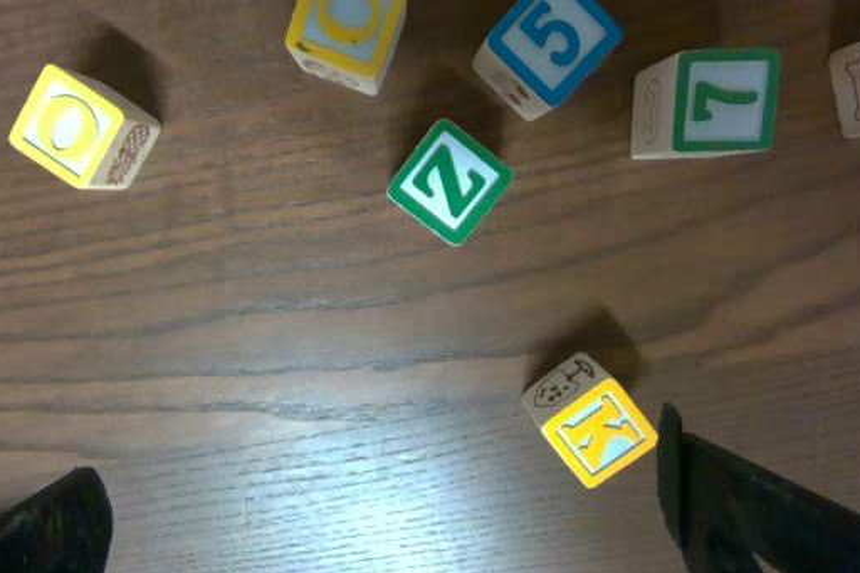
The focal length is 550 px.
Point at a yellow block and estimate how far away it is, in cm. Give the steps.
Pixel: (598, 434)
Opposite edges: (565, 460), (635, 408)
Span in the image = √((635 − 565)² + (460 − 408)²) = 87 px
Actual span ≈ 2.9 cm
Distance = focal length × actual span ÷ span in the image = 550 × 2.9 ÷ 87 = 18.3 cm
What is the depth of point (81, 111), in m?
0.172
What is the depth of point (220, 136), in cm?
20.2
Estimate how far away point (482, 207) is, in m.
0.173
